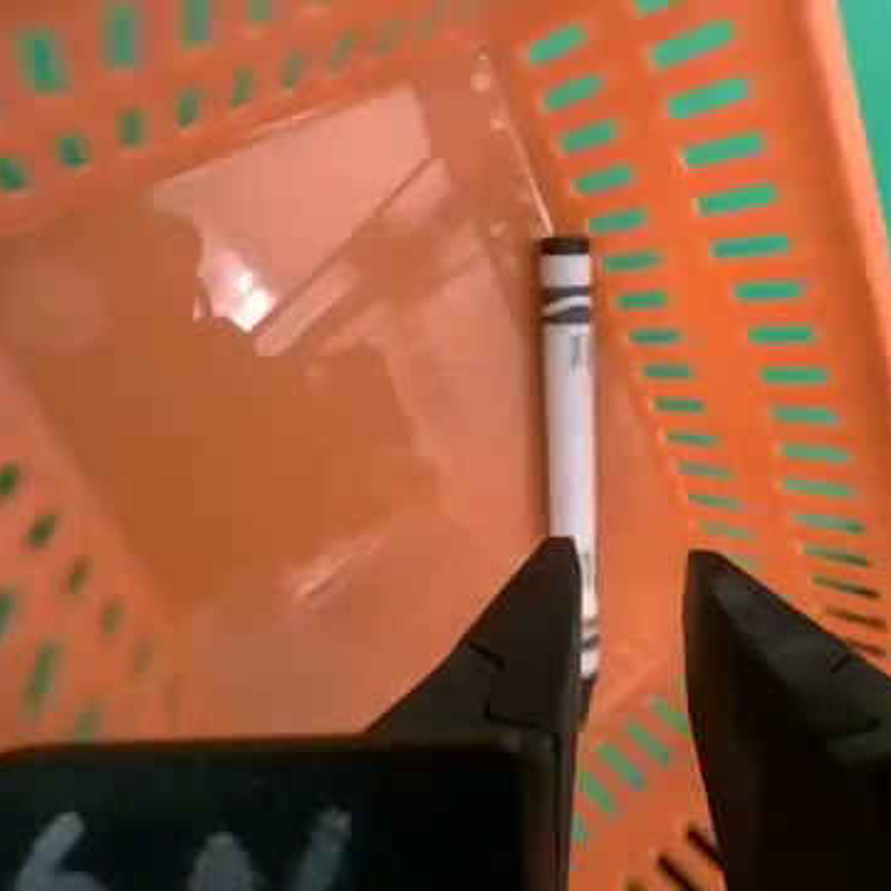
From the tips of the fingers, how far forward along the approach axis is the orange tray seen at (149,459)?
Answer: 1.9 centimetres
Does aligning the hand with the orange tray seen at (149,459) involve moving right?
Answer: No
